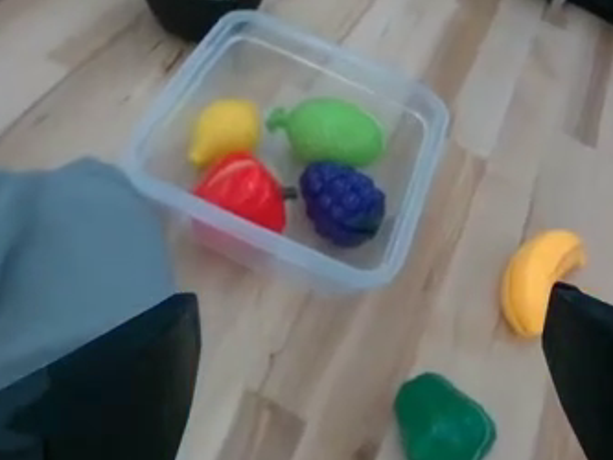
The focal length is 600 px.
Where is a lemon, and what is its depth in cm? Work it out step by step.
Position in the image: (227, 129)
Endpoints: (190, 140), (257, 117)
Span in pixels = sqrt((257 - 190)^2 + (140 - 117)^2) = 71 px
Real span ≈ 4.7 cm
Distance = focal length * real span / span in pixels = 600 * 4.7 / 71 = 39.7 cm
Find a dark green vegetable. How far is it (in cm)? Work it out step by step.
Position in the image: (444, 420)
Endpoints: (402, 435), (486, 415)
Span in pixels = sqrt((486 - 402)^2 + (435 - 415)^2) = 86 px
Real span ≈ 4.7 cm
Distance = focal length * real span / span in pixels = 600 * 4.7 / 86 = 32.8 cm
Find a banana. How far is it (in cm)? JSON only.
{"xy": [551, 253], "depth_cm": 41.2}
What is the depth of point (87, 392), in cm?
6.8
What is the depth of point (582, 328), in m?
0.09
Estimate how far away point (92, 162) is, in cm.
34.4
